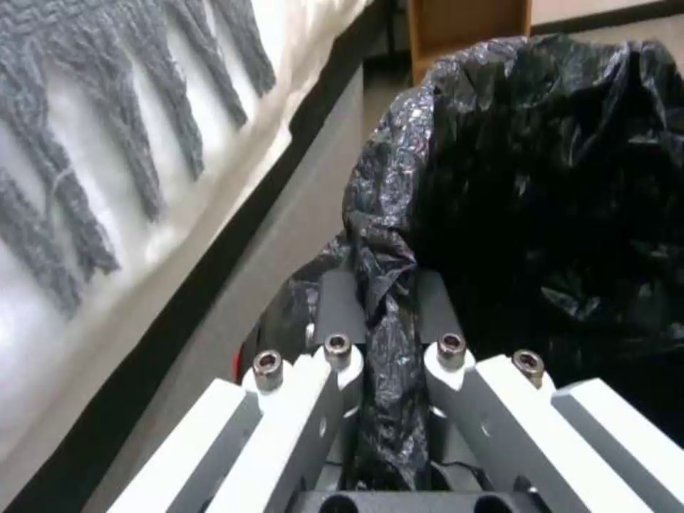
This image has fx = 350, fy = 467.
(1) does the camera sit more than 7 inches from the point at (158, 52)
(yes/no)
Solution: yes
(2) does the camera sit more than 16 inches from the point at (132, 59)
(yes/no)
Solution: no
(3) does the camera sit more than 68 inches from the point at (336, 53)
(yes/no)
Solution: no
